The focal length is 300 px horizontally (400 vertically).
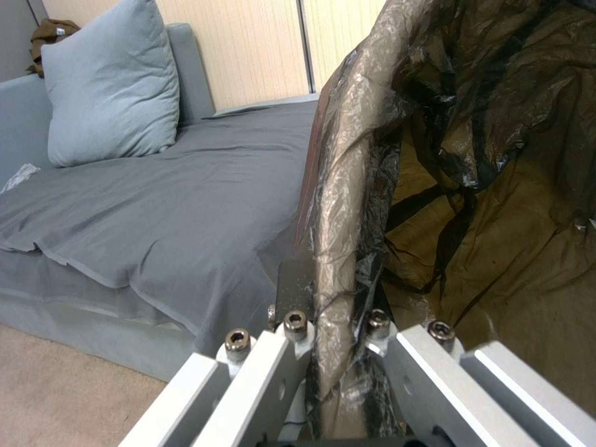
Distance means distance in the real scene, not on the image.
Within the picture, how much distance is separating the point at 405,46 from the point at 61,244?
26.73 inches

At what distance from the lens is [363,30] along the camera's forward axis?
903 millimetres

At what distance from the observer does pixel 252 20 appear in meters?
1.002

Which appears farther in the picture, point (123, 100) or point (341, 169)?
point (123, 100)

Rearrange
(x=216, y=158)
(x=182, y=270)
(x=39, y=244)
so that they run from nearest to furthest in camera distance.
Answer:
(x=182, y=270), (x=39, y=244), (x=216, y=158)

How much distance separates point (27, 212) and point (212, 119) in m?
0.550

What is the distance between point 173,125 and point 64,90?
454 millimetres

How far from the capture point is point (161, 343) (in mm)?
587

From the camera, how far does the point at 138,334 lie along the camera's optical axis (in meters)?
0.610

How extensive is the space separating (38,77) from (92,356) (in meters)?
0.980

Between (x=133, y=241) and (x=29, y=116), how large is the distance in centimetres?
103.4

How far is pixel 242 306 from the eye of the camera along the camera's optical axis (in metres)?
0.450

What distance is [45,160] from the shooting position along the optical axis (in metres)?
1.181

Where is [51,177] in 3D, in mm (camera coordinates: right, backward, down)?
(-821, -1019, -129)

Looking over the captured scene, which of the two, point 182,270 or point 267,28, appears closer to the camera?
point 182,270

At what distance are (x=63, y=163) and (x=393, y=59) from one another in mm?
1283

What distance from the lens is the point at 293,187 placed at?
0.591 m

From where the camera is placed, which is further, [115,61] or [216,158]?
[115,61]

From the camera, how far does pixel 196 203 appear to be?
0.593 m

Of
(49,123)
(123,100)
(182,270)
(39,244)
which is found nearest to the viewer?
(182,270)

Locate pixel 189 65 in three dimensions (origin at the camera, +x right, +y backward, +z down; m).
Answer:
(-0.371, -1.064, -0.427)

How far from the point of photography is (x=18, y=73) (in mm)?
1255

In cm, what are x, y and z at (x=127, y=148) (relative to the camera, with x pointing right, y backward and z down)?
(-52.5, -94.8, -18.6)
